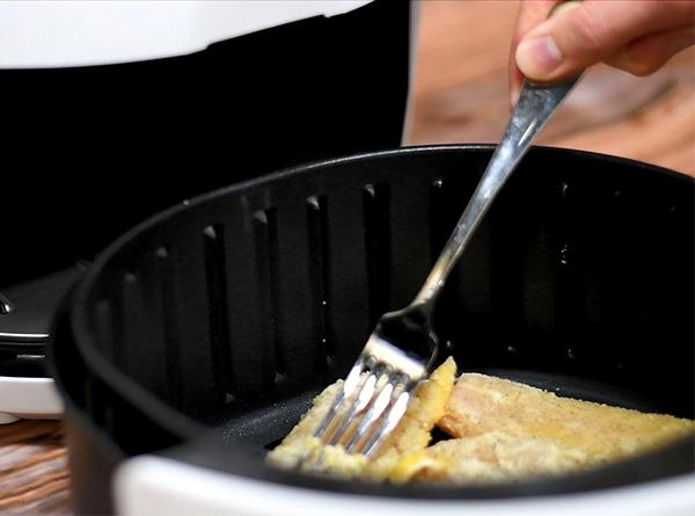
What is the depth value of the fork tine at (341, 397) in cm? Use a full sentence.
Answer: Looking through the camera, the fork tine at (341, 397) is about 57.7 centimetres away.
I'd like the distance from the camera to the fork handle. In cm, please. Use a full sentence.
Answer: The fork handle lies at roughly 59.1 centimetres from the camera.
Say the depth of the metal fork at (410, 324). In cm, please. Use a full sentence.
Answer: The distance from the camera to the metal fork at (410, 324) is 59.1 centimetres.
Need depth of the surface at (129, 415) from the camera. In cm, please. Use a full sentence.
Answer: The distance from the camera to the surface at (129, 415) comes out to 45.8 centimetres.
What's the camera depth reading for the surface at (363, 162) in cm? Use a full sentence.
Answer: The camera sees the surface at (363, 162) at a depth of 61.1 centimetres.
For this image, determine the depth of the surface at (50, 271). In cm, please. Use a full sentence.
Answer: The distance from the camera to the surface at (50, 271) is 65.0 centimetres.
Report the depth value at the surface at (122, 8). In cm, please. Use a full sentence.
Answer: The range from the camera to the surface at (122, 8) is 57.9 centimetres.
